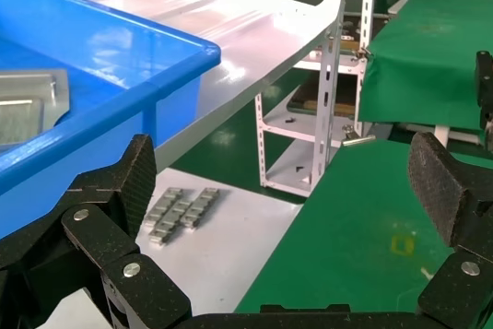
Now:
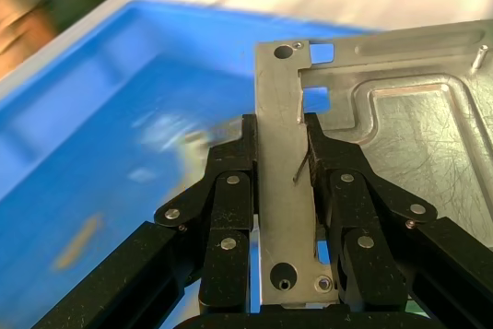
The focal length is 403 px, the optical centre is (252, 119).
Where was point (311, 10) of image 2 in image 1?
hidden
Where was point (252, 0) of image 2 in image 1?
hidden
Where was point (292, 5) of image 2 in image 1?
hidden
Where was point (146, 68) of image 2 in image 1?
out of view
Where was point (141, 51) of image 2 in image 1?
out of view
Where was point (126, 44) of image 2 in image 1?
out of view
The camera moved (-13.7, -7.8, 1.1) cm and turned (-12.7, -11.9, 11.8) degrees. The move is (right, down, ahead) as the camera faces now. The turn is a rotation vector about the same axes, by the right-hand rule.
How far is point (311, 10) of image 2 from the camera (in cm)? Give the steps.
Match in image 1: hidden, so can't triangulate
Estimated depth ≈ 49.4 cm
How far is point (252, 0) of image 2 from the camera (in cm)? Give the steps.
Match in image 1: hidden, so can't triangulate
Estimated depth ≈ 53.2 cm
